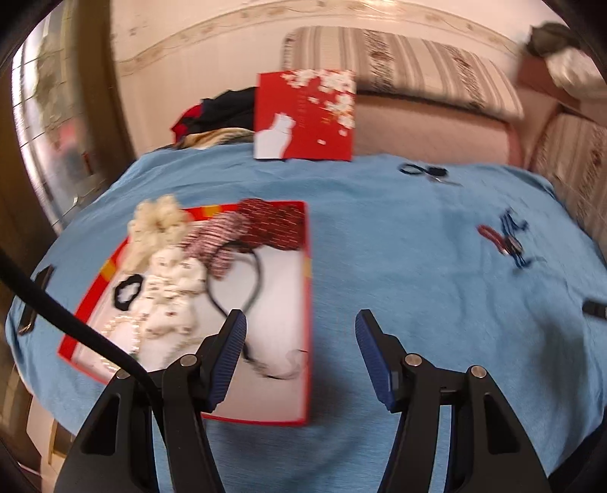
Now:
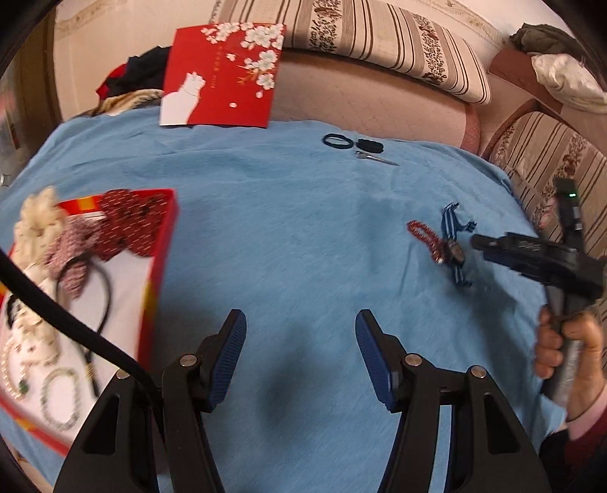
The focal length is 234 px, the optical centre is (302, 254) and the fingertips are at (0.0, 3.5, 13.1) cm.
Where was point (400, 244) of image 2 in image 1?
[474, 242]
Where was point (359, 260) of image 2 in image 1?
[449, 252]
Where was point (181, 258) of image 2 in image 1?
[318, 253]
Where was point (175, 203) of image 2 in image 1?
[308, 212]
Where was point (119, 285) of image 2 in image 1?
[268, 269]
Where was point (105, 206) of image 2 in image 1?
[245, 208]
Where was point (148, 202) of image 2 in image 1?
[284, 209]
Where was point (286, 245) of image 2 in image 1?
[398, 243]
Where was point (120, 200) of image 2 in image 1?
[257, 206]
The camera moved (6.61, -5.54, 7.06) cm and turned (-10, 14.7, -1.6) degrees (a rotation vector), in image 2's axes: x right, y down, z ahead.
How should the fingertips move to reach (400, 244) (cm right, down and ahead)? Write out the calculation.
Match in image 1: (474, 242)
Lens distortion: significant, but it mostly cancels in the depth
Without the rotation = (474, 242) rotated by (10, -14.7, 1.6) degrees = (398, 208)
Shift in y = 208 − 244 = -36 px
Pixels from centre = 208 − 254 = -46 px
Depth = (focal length × move down − pixels from centre × move ahead) / shift = (234 × (-5.54) − (-46) × 7.06) / (-36) = (-1296.36 − (-324.76)) / (-36) = -971.6 / (-36) = 27.0 cm
Right of the camera ≈ 12.1 cm
Down from the camera ≈ -1.2 cm
From the fingertips = (right, down, depth) − fingertips = (12.1, -1.2, 27.0) − (0.0, 3.5, 13.1) = (12.1, -4.7, 13.9) cm
Between the fingers? no
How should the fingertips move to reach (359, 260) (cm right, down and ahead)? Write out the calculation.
Match in image 1: (449, 252)
Lens distortion: significant, but it mostly cancels in the depth
Without the rotation = (449, 252) rotated by (10, -14.7, 1.6) degrees = (377, 216)
Shift in y = 216 − 260 = -44 px
Pixels from centre = 216 − 254 = -38 px
Depth = (focal length × move down − pixels from centre × move ahead) / shift = (234 × (-5.54) − (-38) × 7.06) / (-44) = (-1296.36 − (-268.28)) / (-44) = -1028.08 / (-44) = 23.4 cm
Right of the camera ≈ 5.9 cm
Down from the camera ≈ 0.6 cm
From the fingertips = (right, down, depth) − fingertips = (5.9, 0.6, 23.4) − (0.0, 3.5, 13.1) = (5.9, -2.9, 10.3) cm
Between the fingers? no
